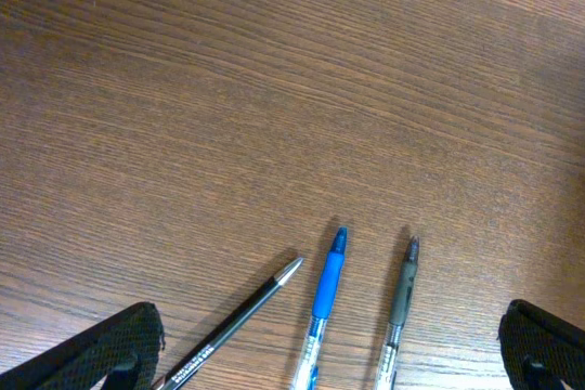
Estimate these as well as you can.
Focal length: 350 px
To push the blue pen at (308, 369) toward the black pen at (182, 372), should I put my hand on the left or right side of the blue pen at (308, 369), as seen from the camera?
right
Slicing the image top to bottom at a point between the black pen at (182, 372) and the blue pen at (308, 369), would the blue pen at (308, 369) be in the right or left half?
right
